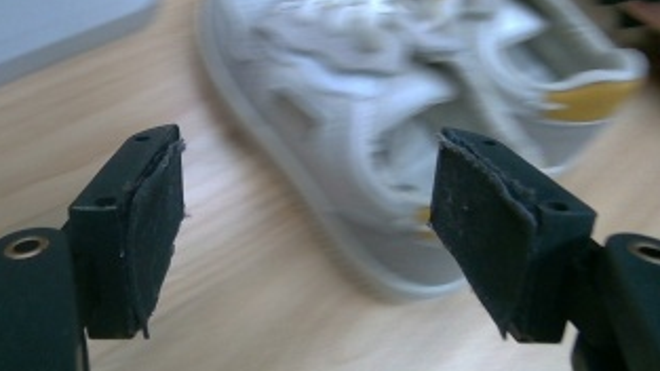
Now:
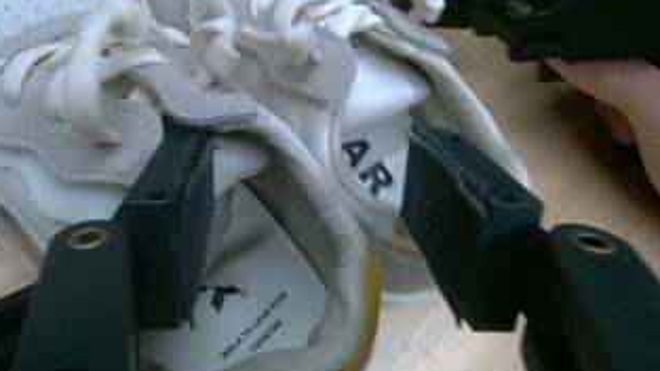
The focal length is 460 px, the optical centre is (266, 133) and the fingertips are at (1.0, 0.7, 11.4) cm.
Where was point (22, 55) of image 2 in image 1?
out of view
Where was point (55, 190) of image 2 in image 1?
[335, 75]
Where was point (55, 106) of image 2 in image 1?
[337, 27]
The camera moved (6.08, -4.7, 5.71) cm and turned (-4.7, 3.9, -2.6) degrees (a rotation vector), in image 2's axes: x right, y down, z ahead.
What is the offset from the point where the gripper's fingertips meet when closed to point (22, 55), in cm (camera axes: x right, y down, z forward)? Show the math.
Match in image 1: out of view, so can't triangulate
Estimated depth: about 9.8 cm
Right of the camera = (x - centre x) * depth / focal length = (22 - 266) * 9.8 / 460 = -5.2 cm
Down from the camera = (y - centre y) * depth / focal length = (55 - 133) * 9.8 / 460 = -1.7 cm
From the fingertips = (right, down, depth) - fingertips = (-5.2, -1.7, 9.8) - (1.0, 0.7, 11.4) = (-6.2, -2.4, -1.6) cm
If I closed now, would that point be between the fingertips? no
